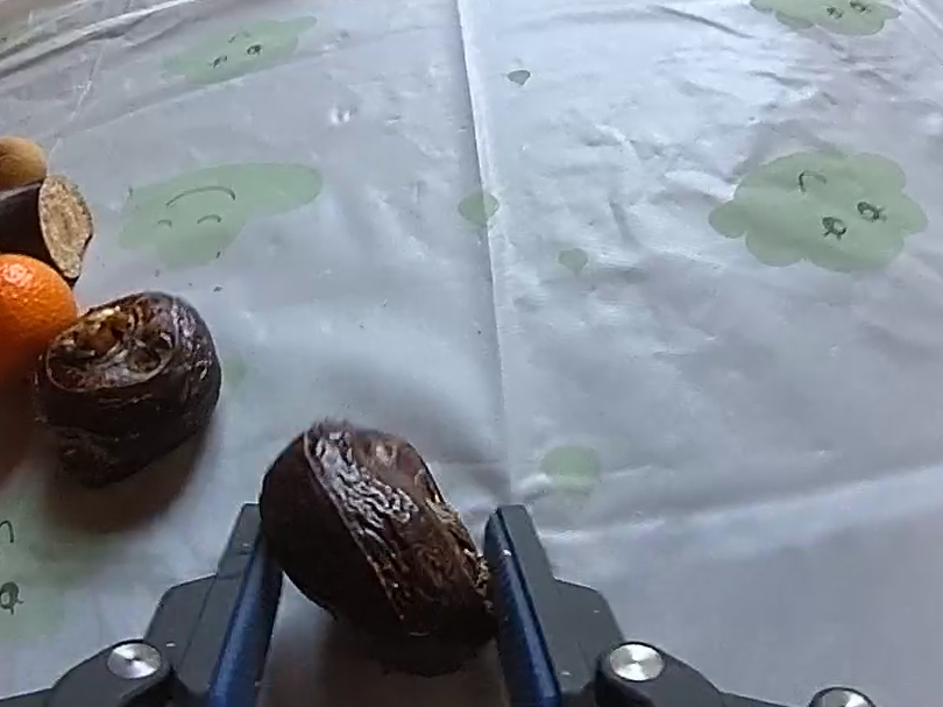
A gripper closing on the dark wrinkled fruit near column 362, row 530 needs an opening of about 2.6 centimetres.
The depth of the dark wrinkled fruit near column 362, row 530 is 10.1 centimetres.
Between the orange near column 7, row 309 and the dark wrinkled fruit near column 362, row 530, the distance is 11.5 centimetres.
